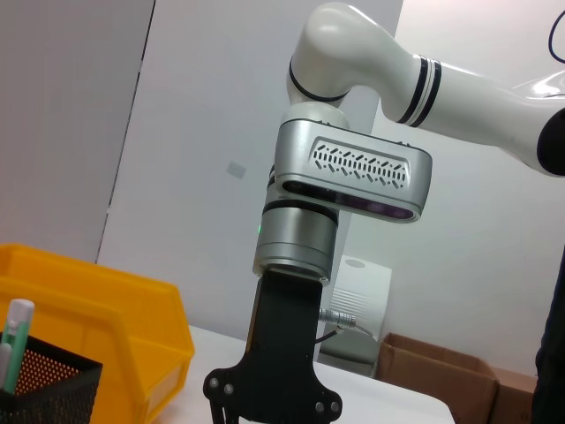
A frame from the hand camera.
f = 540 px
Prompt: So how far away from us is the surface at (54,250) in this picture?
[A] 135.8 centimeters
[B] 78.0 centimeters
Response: [B]

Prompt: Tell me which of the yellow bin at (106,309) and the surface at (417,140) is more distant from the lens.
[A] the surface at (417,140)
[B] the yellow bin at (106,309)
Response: [A]

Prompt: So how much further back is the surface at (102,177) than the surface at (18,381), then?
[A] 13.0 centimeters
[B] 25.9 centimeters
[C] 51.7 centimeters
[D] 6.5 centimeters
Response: [C]

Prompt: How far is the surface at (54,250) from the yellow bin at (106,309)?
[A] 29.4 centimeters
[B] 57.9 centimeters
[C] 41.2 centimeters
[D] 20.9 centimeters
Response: [C]

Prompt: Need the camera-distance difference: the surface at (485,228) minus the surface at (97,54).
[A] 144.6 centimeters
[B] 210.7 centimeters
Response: [B]

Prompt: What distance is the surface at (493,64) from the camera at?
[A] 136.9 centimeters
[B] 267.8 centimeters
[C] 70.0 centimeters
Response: [B]

